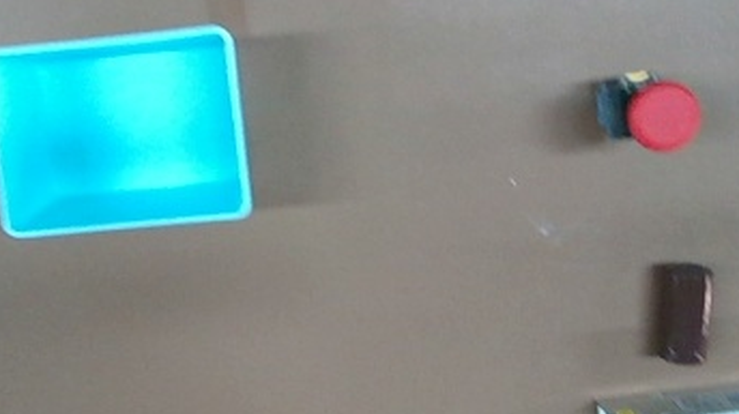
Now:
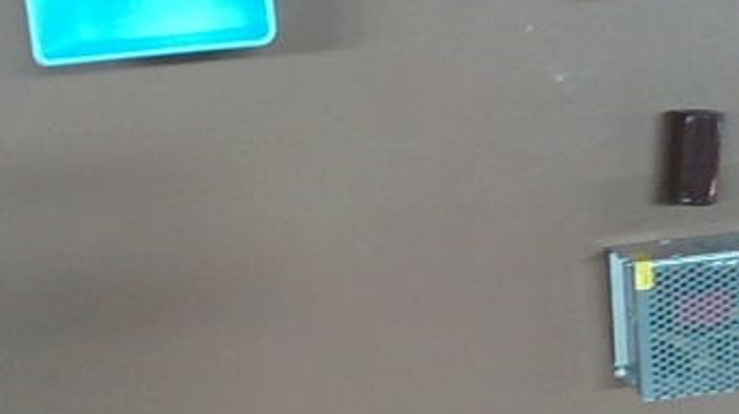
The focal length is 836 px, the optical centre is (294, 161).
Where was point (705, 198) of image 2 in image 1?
[695, 355]
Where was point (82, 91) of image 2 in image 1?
[57, 245]
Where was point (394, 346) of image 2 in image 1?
out of view
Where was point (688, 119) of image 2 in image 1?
[676, 277]
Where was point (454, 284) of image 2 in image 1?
out of view
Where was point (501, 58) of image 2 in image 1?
[485, 212]
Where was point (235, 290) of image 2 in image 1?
out of view
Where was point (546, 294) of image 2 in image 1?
out of view
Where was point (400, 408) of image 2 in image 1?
out of view
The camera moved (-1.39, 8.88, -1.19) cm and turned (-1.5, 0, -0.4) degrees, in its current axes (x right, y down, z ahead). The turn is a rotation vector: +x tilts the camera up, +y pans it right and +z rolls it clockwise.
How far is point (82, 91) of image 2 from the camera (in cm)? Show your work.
Match in image 1: (57, 245)
Lens distortion: small
With the camera's turn undone = (57, 245) rotated by (1.5, 0, 0.4) degrees = (57, 221)
Disparity in y = 221 − 91 = 130 px
Pixels from centre = 221 − 161 = 60 px
Depth = (focal length × move down − pixels from centre × move ahead) / disparity = (836 × 8.88 − 60 × (-1.19)) / 130 = (7423.68 − (-71.4)) / 130 = 7495.08 / 130 = 57.7 cm
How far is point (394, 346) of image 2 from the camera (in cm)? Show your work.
Match in image 1: out of view, so can't triangulate
Depth by eye ≈ 59.6 cm
